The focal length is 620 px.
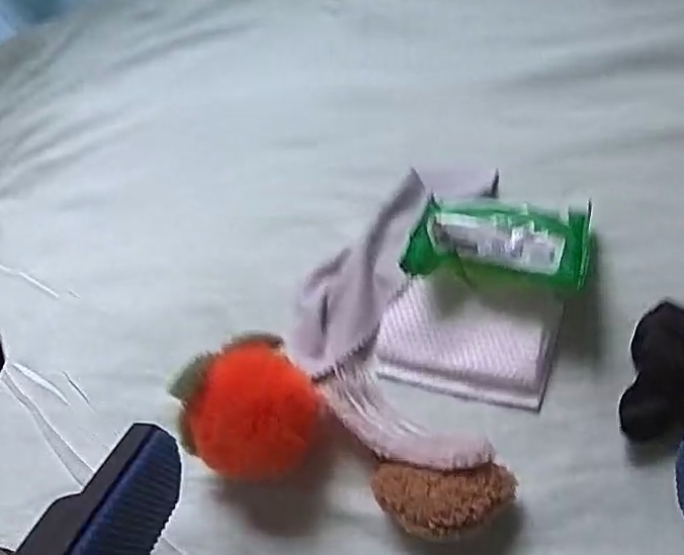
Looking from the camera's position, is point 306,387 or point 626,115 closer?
point 306,387

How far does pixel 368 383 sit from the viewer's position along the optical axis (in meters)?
0.33

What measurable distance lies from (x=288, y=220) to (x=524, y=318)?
173mm

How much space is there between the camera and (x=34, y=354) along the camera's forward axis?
437 millimetres

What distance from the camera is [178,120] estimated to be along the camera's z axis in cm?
51.4

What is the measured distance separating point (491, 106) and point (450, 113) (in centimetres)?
2.8

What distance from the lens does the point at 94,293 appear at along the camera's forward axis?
44.5 centimetres

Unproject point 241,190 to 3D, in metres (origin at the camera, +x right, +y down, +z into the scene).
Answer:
(-0.073, -0.062, 0.441)

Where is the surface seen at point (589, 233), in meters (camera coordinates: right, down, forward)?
(0.124, -0.022, 0.296)

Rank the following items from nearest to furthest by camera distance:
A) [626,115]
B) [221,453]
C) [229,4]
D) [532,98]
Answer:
[221,453]
[626,115]
[532,98]
[229,4]

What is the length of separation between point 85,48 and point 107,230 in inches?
12.84

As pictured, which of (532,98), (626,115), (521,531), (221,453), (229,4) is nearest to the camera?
(521,531)

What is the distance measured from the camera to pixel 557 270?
0.28m

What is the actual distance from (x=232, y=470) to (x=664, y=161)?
29.9cm

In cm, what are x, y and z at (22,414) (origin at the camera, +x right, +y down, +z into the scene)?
(-23.9, 10.1, 41.1)

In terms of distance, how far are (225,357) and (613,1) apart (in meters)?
0.38

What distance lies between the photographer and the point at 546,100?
38.4 cm

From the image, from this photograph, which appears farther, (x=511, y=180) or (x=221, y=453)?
(x=511, y=180)

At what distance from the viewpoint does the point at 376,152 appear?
0.41 metres

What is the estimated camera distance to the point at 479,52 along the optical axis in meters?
0.43

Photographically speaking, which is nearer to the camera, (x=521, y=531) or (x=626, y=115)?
(x=521, y=531)

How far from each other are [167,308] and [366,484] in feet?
0.61

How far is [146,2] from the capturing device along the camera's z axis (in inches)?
26.17
